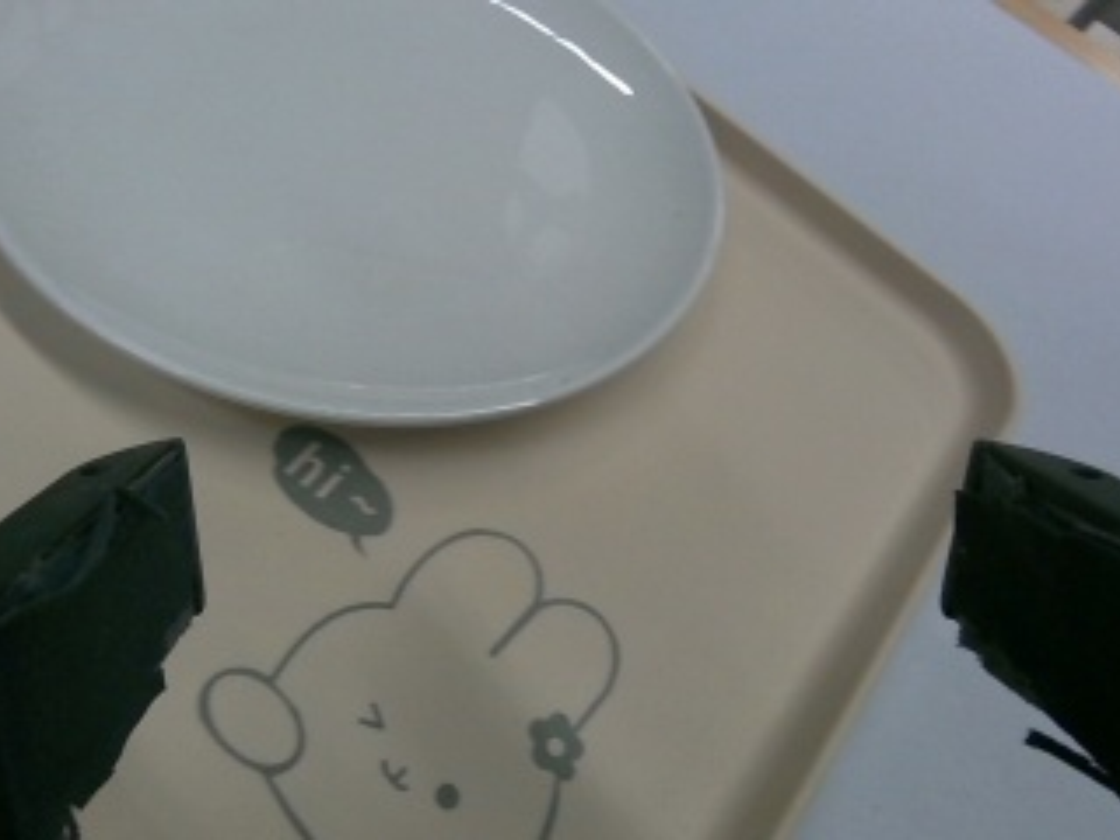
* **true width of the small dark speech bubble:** 17 millimeters
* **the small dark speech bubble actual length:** 32 millimeters
